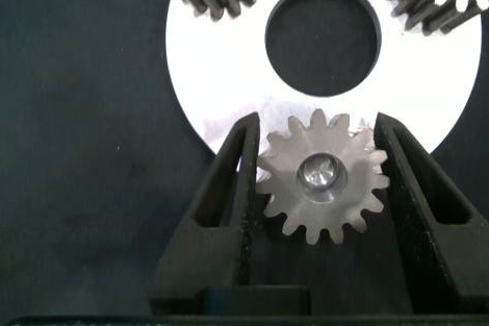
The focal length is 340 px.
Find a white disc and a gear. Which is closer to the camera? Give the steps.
White disc: pixel (416, 88), depth ~ 14.6 cm
Gear: pixel (324, 179), depth ~ 11.1 cm
Depths: 11.1 < 14.6
Answer: gear
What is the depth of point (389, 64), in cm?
14.6
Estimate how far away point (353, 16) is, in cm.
15.0
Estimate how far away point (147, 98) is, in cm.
15.5
